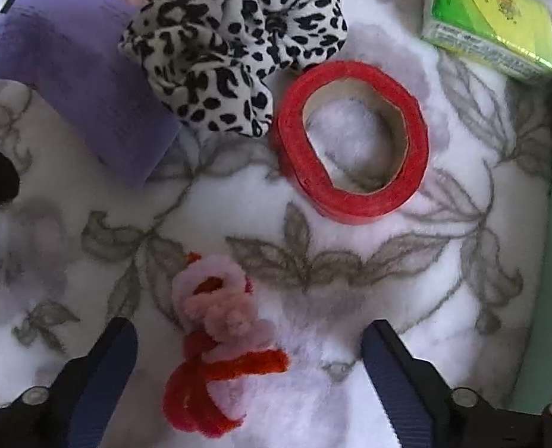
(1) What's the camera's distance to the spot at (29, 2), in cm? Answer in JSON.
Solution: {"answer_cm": 9.0}
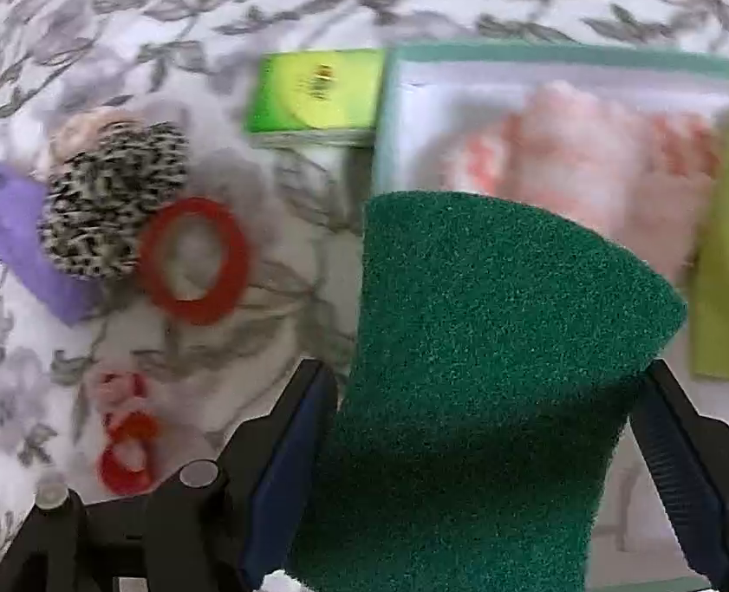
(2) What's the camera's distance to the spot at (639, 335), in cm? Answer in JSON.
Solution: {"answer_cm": 10.0}
